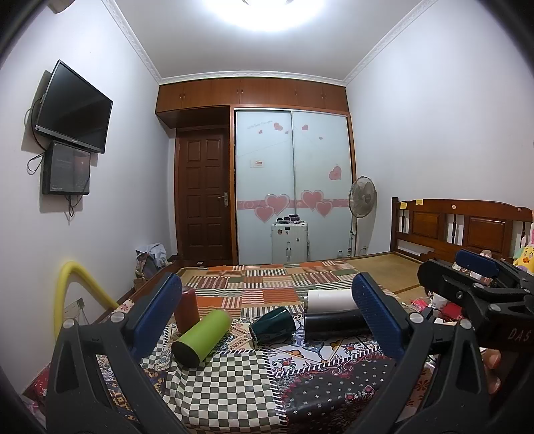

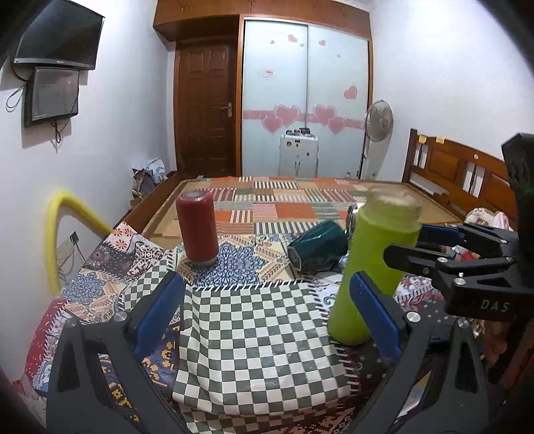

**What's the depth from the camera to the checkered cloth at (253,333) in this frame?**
217 millimeters

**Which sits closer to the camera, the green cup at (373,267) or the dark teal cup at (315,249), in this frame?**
the green cup

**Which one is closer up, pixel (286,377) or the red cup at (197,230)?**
pixel (286,377)

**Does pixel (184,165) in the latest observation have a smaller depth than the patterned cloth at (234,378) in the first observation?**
no

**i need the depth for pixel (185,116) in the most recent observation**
2365 millimeters

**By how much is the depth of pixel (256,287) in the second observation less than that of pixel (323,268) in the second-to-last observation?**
1102 millimeters

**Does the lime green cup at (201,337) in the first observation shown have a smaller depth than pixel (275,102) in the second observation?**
yes

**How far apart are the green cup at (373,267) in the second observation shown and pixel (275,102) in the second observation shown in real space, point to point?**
2136 millimeters

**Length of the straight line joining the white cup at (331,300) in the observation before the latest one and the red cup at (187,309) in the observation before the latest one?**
324 millimeters

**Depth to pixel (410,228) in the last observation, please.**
129 millimeters

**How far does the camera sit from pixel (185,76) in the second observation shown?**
2111 millimeters

